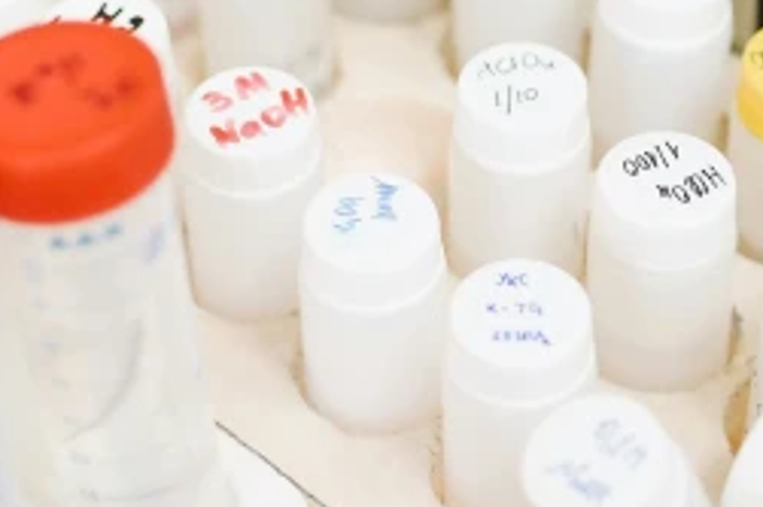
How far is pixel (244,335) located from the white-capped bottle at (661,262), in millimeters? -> ~90 millimeters.
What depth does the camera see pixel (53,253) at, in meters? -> ~0.487 meters.
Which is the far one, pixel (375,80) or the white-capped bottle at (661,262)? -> Pixel (375,80).
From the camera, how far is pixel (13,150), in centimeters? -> ~47.4 centimeters.
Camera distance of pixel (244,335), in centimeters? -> ~60.2 centimeters.
